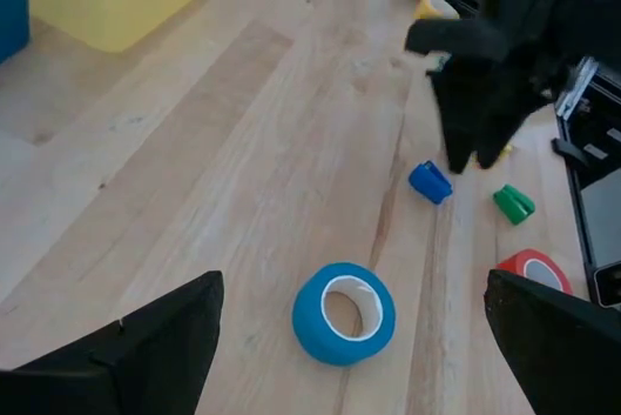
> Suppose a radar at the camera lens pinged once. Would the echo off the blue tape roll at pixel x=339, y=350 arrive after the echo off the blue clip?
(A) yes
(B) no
(B)
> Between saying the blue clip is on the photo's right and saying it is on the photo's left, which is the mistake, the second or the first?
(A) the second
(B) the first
(A)
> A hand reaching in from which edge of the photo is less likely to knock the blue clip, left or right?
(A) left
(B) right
(A)
